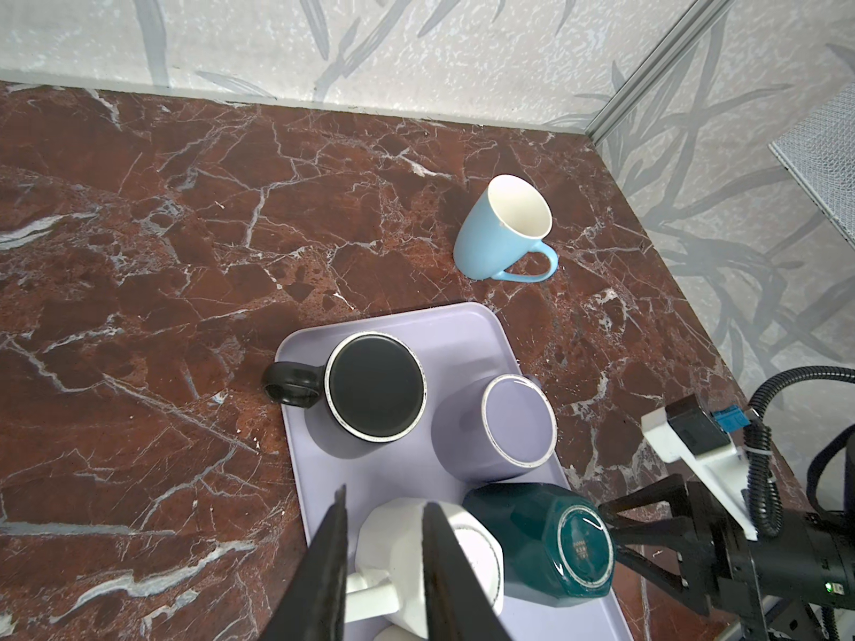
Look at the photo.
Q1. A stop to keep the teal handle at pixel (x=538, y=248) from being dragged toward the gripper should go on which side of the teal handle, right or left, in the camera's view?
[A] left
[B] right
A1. [A]

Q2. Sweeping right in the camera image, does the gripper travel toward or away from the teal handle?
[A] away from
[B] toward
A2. [B]

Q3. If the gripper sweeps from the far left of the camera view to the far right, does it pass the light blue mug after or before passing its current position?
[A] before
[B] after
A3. [B]

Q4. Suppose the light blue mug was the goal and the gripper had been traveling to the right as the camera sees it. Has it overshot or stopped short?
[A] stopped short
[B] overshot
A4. [A]

